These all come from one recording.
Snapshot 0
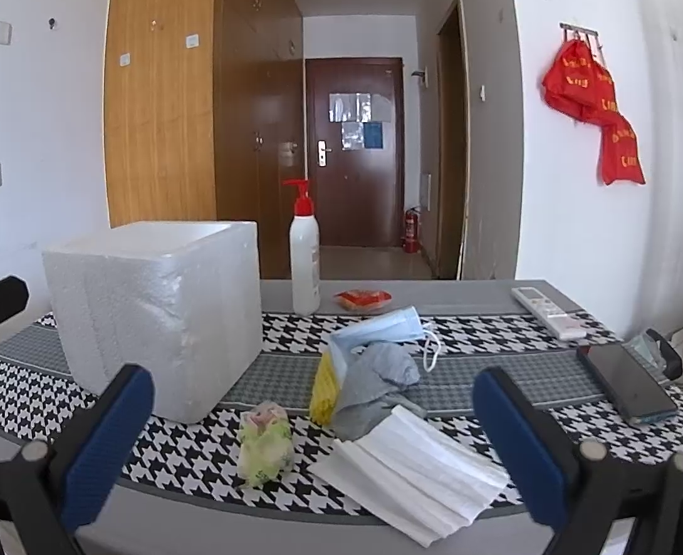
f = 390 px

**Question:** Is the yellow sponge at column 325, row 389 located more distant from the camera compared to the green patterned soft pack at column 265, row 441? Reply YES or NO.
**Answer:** YES

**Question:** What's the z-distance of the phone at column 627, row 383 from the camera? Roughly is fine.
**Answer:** 0.33 meters

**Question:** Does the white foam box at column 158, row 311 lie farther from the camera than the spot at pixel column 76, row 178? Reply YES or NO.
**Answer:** NO

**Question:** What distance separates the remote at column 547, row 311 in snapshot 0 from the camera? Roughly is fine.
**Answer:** 0.52 meters

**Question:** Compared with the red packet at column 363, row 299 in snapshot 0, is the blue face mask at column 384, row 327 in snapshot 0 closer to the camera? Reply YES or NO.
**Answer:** YES

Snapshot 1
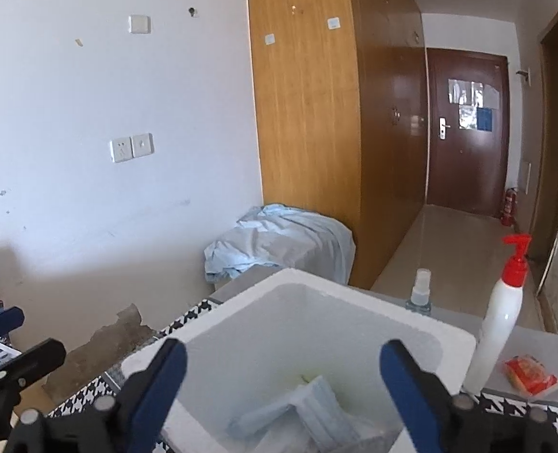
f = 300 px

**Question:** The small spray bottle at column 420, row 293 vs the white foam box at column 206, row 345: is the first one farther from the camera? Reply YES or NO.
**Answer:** YES

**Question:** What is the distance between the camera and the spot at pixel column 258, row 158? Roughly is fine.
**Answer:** 1.62 meters

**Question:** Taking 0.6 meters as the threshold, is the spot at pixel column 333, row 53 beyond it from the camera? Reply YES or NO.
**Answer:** YES

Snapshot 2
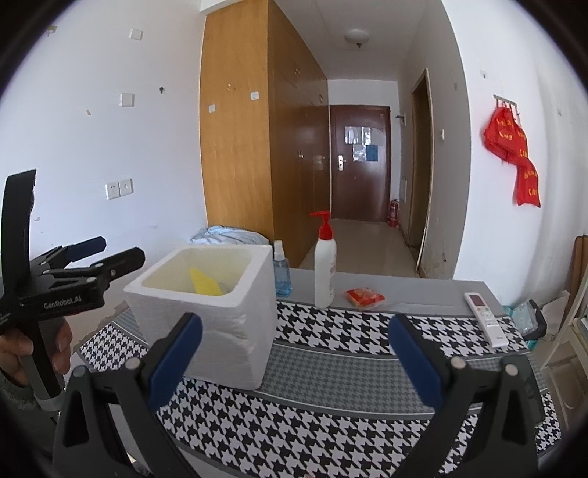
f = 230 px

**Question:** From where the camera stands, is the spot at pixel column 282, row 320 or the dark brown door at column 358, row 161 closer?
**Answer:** the spot at pixel column 282, row 320

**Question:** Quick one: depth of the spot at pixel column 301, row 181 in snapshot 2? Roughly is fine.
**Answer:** 2.12 meters

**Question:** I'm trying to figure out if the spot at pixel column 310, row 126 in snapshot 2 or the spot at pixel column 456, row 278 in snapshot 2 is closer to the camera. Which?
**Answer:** the spot at pixel column 456, row 278 in snapshot 2

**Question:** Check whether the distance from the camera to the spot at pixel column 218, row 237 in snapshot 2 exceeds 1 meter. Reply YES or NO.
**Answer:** YES

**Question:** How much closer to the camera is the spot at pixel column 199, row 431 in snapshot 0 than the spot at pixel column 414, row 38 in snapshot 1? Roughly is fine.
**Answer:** 1.94 meters

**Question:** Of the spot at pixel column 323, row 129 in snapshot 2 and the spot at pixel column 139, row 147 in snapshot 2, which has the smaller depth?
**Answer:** the spot at pixel column 139, row 147 in snapshot 2

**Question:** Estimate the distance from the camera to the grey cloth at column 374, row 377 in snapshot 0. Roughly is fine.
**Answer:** 0.35 meters

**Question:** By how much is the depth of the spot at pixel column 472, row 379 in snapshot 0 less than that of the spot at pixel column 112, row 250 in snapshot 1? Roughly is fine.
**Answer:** 0.59 meters

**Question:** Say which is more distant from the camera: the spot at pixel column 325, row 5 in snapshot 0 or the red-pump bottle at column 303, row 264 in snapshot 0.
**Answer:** the spot at pixel column 325, row 5 in snapshot 0

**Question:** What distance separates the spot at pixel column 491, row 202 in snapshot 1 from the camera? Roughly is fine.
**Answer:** 2.91 meters

